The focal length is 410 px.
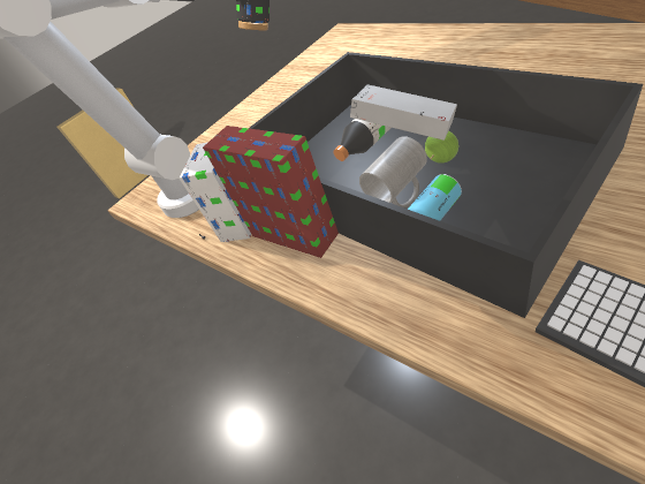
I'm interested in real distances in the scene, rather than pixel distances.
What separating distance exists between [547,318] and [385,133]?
51.4 cm

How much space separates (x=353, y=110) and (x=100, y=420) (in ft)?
4.334

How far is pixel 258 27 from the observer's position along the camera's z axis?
3.167 ft

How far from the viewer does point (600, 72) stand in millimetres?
854

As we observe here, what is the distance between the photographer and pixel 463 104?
0.839m

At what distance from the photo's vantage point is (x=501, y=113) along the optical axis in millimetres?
795

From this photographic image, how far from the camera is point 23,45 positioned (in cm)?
59.8

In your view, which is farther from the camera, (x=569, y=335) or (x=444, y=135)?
(x=444, y=135)

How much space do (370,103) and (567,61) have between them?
0.532m

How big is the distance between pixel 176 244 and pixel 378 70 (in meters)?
0.591

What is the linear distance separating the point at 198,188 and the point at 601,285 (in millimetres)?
621

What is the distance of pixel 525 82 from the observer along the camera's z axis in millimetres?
719

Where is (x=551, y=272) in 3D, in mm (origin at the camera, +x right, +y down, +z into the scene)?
(325, 43, 573)

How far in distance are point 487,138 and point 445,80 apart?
0.152m

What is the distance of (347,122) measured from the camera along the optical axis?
0.974m

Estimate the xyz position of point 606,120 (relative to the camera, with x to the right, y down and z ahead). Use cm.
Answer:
(48.0, -20.6, 67.3)

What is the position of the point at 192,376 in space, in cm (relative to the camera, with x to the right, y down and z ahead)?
(-44.0, 45.5, 141.6)

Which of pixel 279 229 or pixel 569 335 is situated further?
pixel 279 229

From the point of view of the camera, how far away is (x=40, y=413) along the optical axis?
1.482 meters

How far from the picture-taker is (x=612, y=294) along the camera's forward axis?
51.4cm

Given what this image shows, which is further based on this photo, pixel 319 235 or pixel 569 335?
pixel 319 235
